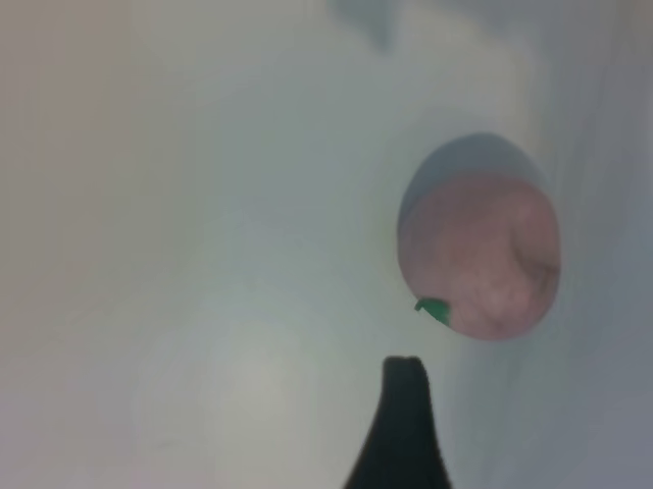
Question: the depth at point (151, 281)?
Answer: 24.8 cm

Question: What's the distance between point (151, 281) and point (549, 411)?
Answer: 20.6 cm

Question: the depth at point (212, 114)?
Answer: 23.7 cm

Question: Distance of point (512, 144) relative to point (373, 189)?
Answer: 6.7 cm

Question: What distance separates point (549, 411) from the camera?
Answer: 26.5 cm

